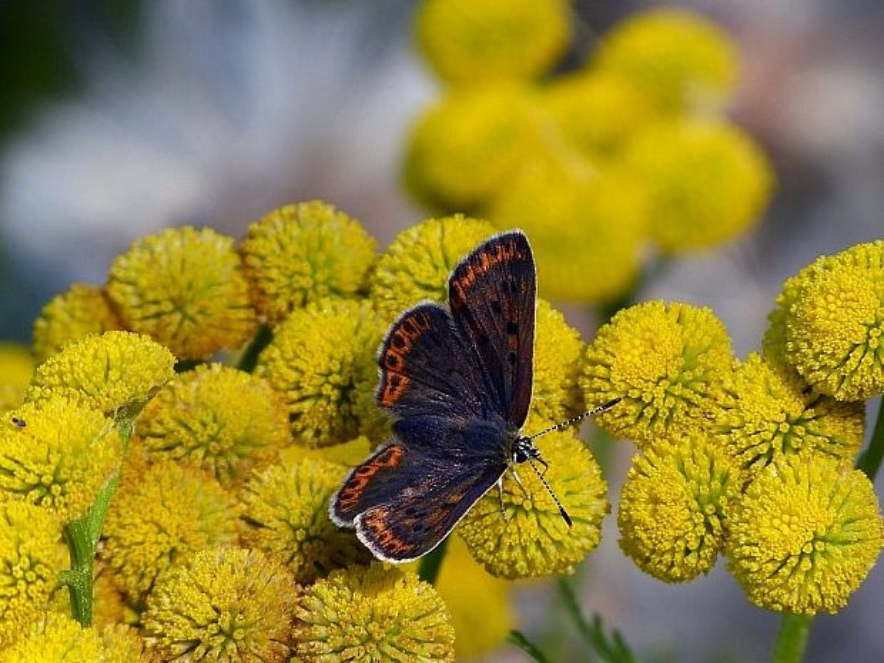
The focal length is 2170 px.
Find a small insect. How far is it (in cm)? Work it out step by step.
Location: (452, 405)
Endpoints: (387, 559), (521, 231)
Size in pixels = √((521 − 387)² + (559 − 231)²) = 354 px
Real size ≈ 2.4 cm
Depth = focal length × real size / size in pixels = 2170 × 2.4 / 354 = 14.7 cm
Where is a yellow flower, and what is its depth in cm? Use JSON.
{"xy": [836, 322], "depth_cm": 14.0}
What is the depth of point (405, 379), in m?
0.146
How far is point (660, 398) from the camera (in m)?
0.144
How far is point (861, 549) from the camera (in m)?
0.137
